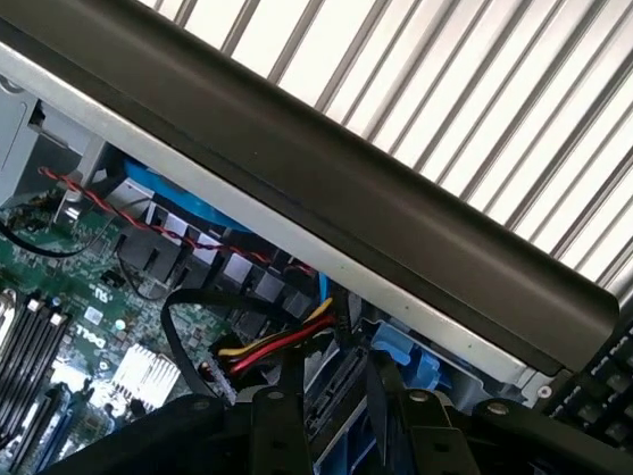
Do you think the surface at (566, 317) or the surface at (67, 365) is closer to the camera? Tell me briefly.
The surface at (566, 317) sits closer.

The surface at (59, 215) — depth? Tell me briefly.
Maybe 33.4 centimeters.

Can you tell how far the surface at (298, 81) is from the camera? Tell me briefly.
I'd say 32.0 centimeters.

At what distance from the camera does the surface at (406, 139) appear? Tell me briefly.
Depth: 32.3 centimeters.

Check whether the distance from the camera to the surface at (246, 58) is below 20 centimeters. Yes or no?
No.

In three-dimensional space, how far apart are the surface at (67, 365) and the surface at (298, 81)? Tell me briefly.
It comes to 29.3 centimeters.

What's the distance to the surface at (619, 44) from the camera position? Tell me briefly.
29.8 centimeters, roughly.

